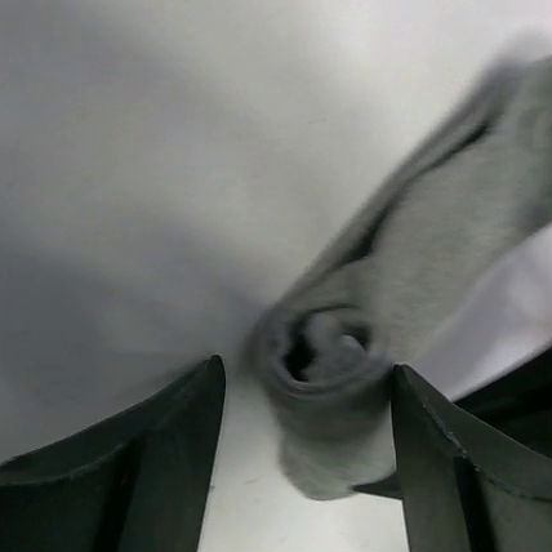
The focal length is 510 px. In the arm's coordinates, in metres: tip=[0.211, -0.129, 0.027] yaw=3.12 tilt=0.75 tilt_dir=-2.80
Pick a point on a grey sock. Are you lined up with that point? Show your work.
Grey sock: at (516, 157)
Where the gripper would land if lowered vertically: (281, 351)
Gap right in the picture ≈ 0.093 m
Gap up in the picture ≈ 0.043 m
Picture right, in the arm's axes = (cos(yaw), sin(yaw)) = (cos(3.12), sin(3.12)) = (-1.000, 0.022)
Picture up, in the arm's axes = (-sin(yaw), cos(yaw)) = (-0.022, -1.000)
Move = gap right × picture right + gap up × picture up = 0.093 × (-1.000, 0.022) + 0.043 × (-0.022, -1.000) = (-0.094, -0.041) m
New position = tip + move = (0.211, -0.129) + (-0.094, -0.041) = (0.117, -0.170) m
Distance to move = √((-0.094)² + (-0.041)²) = 0.103 m
Lined up (within 0.02 m)? 0.103 ≥ 0.02, so no
